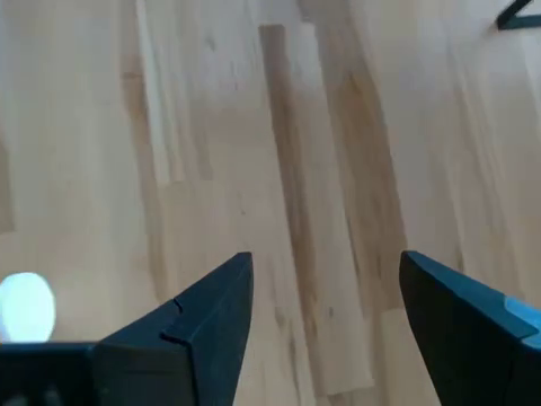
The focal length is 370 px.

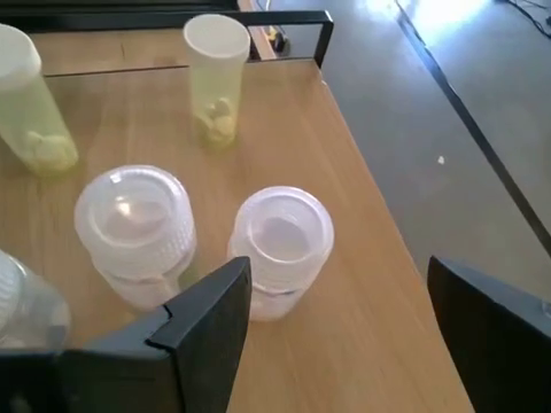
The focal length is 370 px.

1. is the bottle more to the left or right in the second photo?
Left.
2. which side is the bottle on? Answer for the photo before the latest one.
Left.
